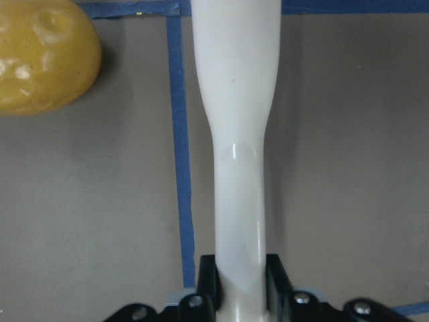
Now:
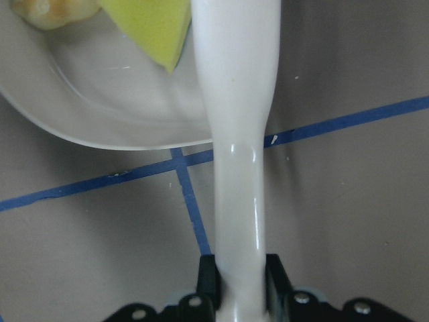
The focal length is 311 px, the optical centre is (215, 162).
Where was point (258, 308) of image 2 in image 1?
moved
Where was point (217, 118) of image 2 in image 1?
moved
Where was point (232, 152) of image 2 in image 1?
moved
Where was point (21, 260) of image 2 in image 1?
out of view
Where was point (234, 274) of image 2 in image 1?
moved
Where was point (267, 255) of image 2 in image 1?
on the gripper
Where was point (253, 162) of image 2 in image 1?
moved
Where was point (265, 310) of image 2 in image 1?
moved
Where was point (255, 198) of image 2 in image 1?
moved
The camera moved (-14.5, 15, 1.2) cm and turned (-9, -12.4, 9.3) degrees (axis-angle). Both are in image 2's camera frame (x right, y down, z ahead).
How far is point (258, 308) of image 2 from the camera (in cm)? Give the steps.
In image 1: it moved, so can't triangulate
Depth ≈ 13.7 cm
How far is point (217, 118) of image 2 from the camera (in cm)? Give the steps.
In image 1: it moved, so can't triangulate
Depth ≈ 14.3 cm
